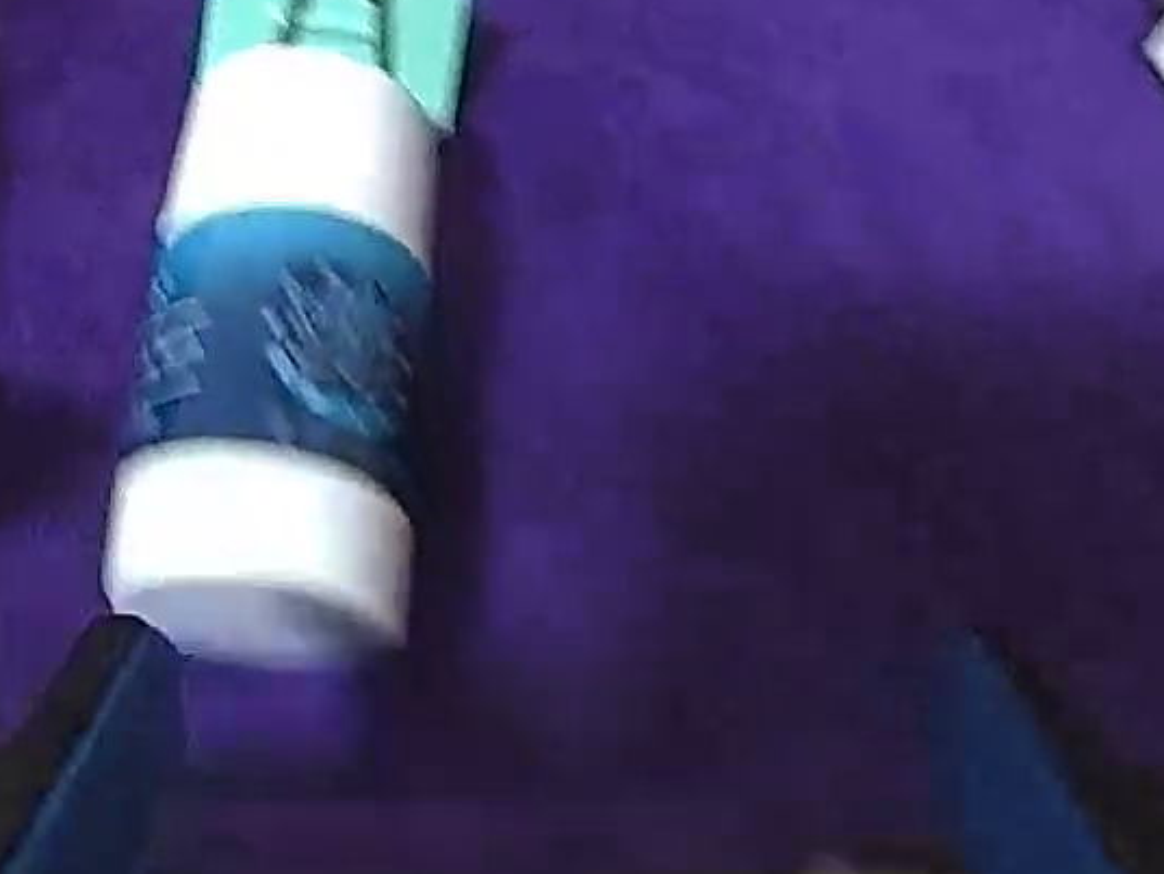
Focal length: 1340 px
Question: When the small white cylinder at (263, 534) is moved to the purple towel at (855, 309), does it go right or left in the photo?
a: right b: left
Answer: a

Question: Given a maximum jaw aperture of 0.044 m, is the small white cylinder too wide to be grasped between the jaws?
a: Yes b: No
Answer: b

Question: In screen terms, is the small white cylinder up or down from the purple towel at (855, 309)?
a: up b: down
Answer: b

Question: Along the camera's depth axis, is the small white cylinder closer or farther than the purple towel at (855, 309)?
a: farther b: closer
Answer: b

